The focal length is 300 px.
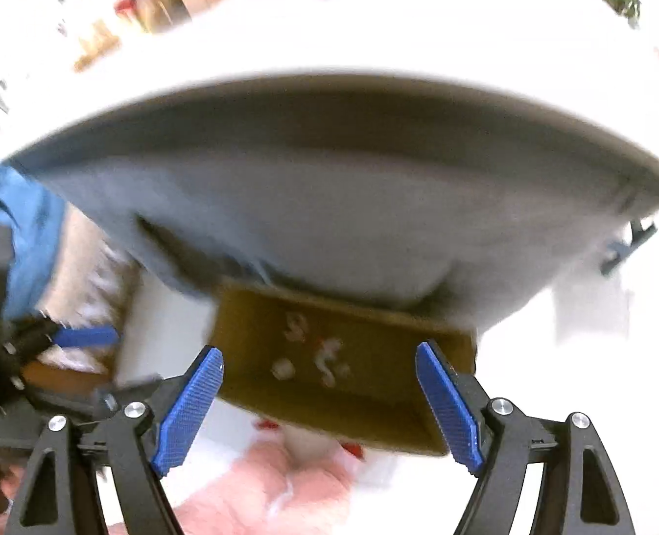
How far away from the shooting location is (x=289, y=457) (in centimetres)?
68.5

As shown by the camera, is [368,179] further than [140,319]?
No

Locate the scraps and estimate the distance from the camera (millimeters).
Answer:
(321, 360), 733 millimeters

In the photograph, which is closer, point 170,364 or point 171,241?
point 171,241

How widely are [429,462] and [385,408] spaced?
0.227 m

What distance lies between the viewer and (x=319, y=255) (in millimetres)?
347

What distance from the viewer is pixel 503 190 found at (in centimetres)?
15.7

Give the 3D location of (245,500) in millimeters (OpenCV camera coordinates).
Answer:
(-155, 441, 428)

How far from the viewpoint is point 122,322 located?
2.691 feet

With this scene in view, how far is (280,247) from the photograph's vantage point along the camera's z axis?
0.353 m

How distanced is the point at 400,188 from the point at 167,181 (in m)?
0.200

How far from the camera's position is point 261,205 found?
25.6 centimetres

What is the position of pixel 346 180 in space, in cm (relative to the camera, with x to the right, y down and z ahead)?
(1.1, -5.7, 19.1)

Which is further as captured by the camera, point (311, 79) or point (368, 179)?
point (368, 179)

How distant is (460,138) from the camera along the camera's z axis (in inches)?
4.92

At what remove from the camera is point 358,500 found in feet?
2.066

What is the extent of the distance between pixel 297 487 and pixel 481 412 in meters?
0.632

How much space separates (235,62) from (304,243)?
22.7 centimetres
